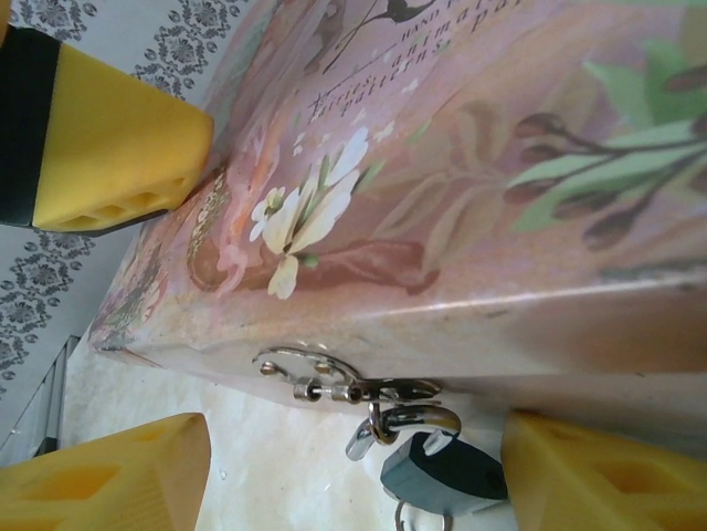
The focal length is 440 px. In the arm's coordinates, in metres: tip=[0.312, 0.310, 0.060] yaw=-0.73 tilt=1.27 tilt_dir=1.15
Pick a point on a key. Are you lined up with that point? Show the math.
Key: at (455, 481)
Spot straight below the gripper: (392, 447)
Gap right in the picture ~ 0.009 m
Gap up in the picture ~ -0.007 m
Picture right, in the arm's axes = (cos(yaw), sin(yaw)) = (cos(-0.73), sin(-0.73)) = (0.745, -0.667)
Picture up, in the arm's axes = (-sin(yaw), cos(yaw)) = (0.667, 0.745)
Move = gap right * picture right + gap up * picture up = 0.009 * (0.745, -0.667) + (-0.007) * (0.667, 0.745) = (0.002, -0.011) m
New position = tip + move = (0.312, 0.310) + (0.002, -0.011) = (0.314, 0.299) m
Distance to move = sqrt(0.002**2 + (-0.011)**2) = 0.011 m
Lined up (within 0.02 m)? 0.011 < 0.02, so yes
